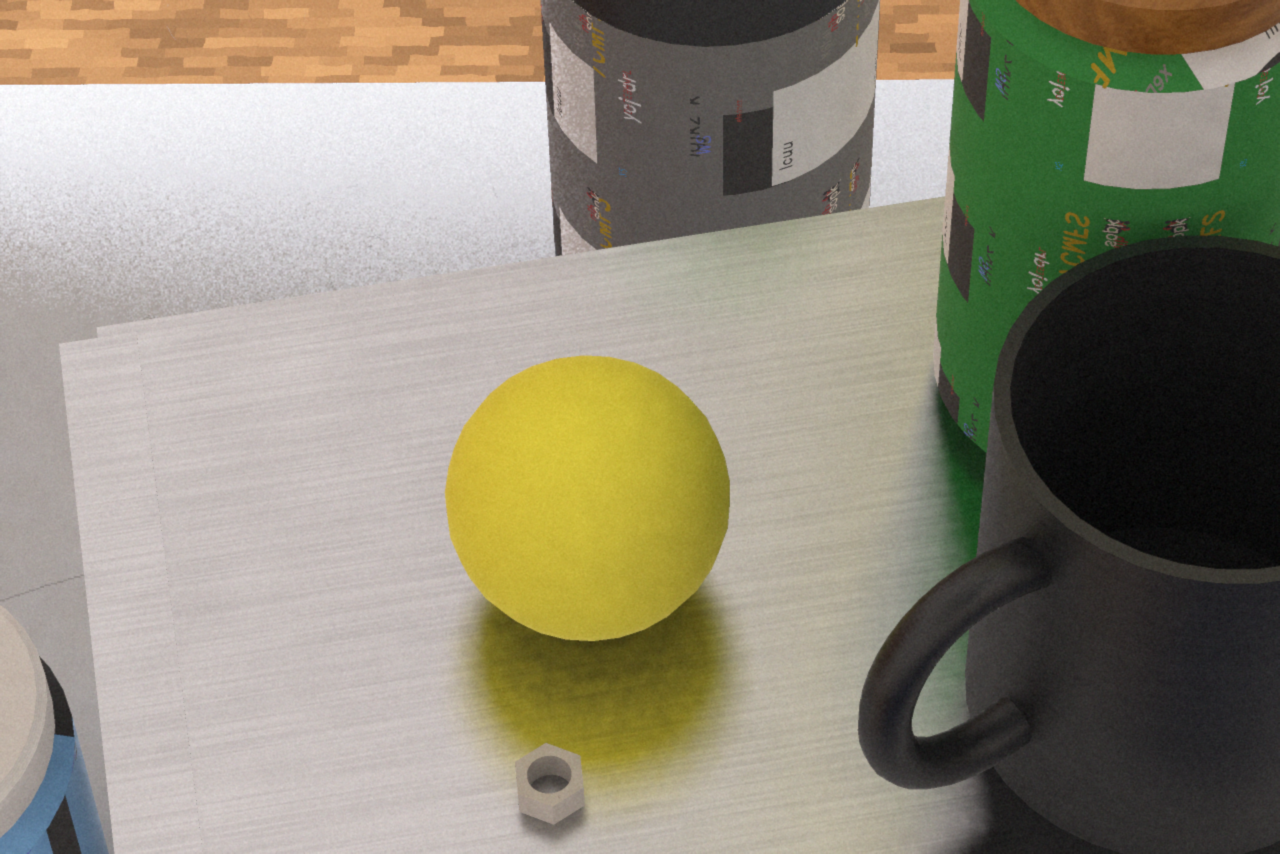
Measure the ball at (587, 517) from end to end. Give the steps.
Real size ≈ 5.6 cm
Endpoints: (587, 356), (587, 640)
Size in pixels = 640 - 356 = 284 px
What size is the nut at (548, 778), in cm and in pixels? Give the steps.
Real size ≈ 1.6 cm
Endpoints: (545, 743), (553, 823)
Size in pixels = sqrt((553 - 545)^2 + (823 - 743)^2) = 80 px
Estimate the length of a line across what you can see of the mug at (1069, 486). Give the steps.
Real size ≈ 11.1 cm
Endpoints: (1069, 270), (1069, 831)
Size in pixels = 831 - 270 = 561 px
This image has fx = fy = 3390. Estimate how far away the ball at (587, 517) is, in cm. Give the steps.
Distance = focal length * real size / size in pixels = 3390 * 5.6 / 284 = 66.8 cm
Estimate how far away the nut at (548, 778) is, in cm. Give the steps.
Distance = focal length * real size / size in pixels = 3390 * 1.6 / 80 = 67.8 cm
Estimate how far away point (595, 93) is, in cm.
86.1
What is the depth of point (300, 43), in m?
2.001
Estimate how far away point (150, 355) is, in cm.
73.7
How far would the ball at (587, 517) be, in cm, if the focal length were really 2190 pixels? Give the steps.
Distance = focal length * real size / size in pixels = 2190 * 5.6 / 284 = 43.2 cm
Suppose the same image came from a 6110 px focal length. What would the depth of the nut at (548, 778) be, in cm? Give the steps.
Distance = focal length * real size / size in pixels = 6110 * 1.6 / 80 = 122.2 cm
